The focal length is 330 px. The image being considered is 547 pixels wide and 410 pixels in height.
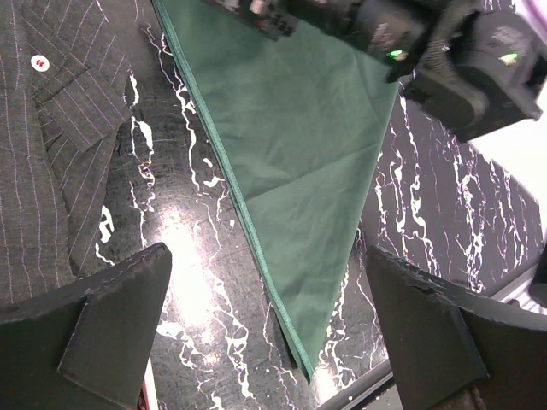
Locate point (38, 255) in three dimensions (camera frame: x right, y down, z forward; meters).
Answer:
(-0.179, 0.036, 0.250)

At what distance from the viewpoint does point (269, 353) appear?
0.38m

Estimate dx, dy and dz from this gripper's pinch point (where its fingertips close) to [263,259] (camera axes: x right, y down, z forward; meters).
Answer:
(-0.010, 0.038, 0.223)

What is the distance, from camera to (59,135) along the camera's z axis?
259 mm

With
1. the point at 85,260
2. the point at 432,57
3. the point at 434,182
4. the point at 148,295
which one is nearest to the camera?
the point at 148,295

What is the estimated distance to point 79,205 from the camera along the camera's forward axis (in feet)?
0.90

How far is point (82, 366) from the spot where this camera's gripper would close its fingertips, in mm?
86

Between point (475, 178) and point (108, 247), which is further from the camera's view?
point (475, 178)

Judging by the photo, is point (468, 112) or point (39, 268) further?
point (39, 268)

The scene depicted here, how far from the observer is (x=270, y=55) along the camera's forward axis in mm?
376

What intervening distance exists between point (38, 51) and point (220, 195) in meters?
0.19

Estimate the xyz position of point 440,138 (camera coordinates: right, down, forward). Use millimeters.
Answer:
(269, -113, 537)

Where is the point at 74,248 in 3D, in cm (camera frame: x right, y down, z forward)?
(-16.7, 3.3, 27.6)

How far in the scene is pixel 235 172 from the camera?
356 mm

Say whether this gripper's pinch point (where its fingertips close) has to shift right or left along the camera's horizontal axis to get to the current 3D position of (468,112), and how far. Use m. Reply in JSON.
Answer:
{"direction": "right", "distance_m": 0.135}

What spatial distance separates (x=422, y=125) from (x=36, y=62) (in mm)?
488

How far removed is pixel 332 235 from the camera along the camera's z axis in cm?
42.2

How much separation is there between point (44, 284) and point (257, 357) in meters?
0.23

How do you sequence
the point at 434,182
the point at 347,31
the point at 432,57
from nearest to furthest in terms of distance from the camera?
1. the point at 432,57
2. the point at 347,31
3. the point at 434,182

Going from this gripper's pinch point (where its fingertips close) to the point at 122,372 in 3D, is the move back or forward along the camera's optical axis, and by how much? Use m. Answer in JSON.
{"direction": "back", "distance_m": 0.050}

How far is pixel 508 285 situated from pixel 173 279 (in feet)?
2.15

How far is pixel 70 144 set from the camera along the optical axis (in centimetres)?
26.4

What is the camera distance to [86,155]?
0.896 feet

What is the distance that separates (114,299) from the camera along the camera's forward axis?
9.3 centimetres

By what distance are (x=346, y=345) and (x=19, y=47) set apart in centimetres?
45.1

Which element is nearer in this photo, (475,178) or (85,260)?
(85,260)

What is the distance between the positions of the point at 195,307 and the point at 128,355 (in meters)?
0.24
